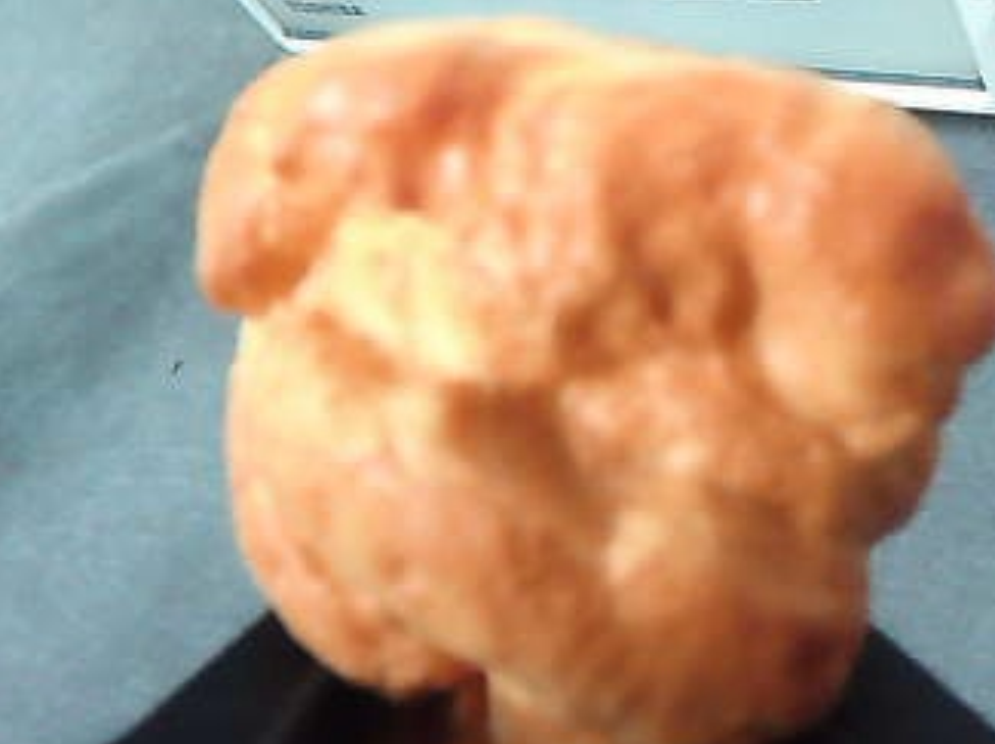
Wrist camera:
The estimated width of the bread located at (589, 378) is five centimetres.
